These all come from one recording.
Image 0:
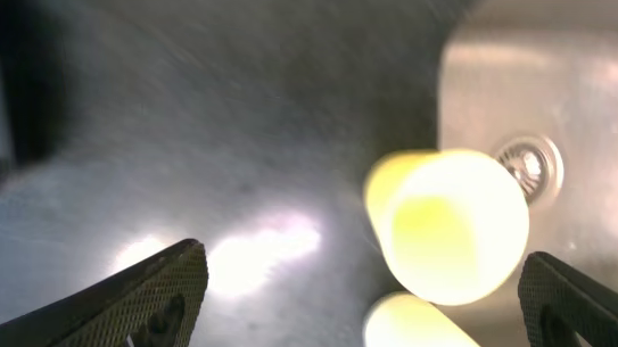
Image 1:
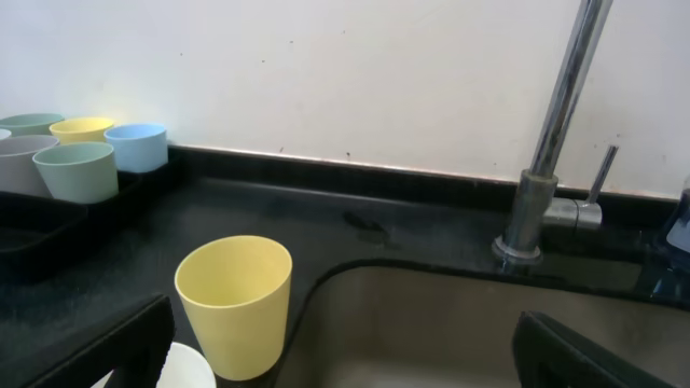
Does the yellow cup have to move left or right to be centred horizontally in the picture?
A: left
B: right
B
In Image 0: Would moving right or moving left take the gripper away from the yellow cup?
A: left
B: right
A
